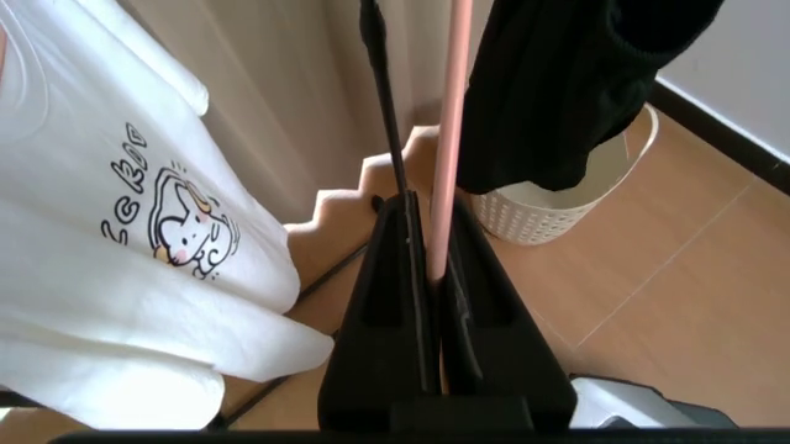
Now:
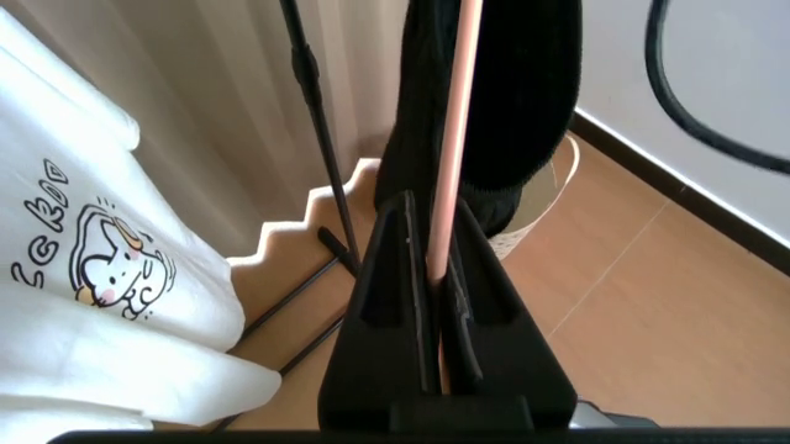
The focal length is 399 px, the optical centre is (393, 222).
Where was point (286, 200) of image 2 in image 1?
[340, 168]
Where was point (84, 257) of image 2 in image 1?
[161, 217]
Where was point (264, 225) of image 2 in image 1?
[319, 192]
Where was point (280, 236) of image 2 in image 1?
[334, 203]
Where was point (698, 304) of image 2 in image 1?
[784, 295]
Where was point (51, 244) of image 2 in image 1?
[133, 205]
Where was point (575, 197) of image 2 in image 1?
[646, 173]
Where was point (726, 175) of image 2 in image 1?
out of view
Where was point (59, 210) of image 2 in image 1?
[140, 172]
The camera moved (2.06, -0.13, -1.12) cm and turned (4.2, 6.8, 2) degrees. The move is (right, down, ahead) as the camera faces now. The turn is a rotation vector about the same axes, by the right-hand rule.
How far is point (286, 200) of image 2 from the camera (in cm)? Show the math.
Same point in image 1: (340, 168)
Lens distortion: small
Corrected for the turn = (340, 168) rotated by (-4.2, -6.8, -2) degrees = (290, 199)
Shift in x = 290 − 286 = 4 px, too small to triangulate
Depth ≈ 120.8 cm
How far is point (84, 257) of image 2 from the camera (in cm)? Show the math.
Same point in image 1: (161, 217)
Lens distortion: small
Corrected for the turn = (161, 217) rotated by (-4.2, -6.8, -2) degrees = (92, 257)
Shift in x = 92 − 84 = 8 px, too small to triangulate
Depth ≈ 44.9 cm
